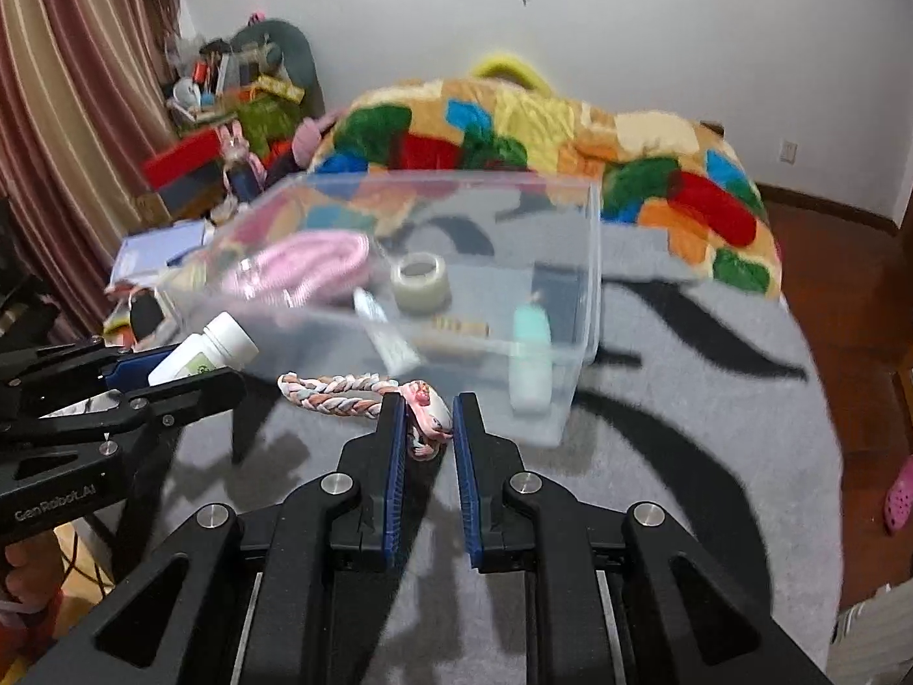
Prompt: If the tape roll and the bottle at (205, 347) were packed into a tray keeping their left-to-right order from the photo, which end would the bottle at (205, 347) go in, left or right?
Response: left

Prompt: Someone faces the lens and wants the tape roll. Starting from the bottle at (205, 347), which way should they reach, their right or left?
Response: left

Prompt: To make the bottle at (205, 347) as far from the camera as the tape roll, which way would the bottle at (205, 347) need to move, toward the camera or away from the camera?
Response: away from the camera

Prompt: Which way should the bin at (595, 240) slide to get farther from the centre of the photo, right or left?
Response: right

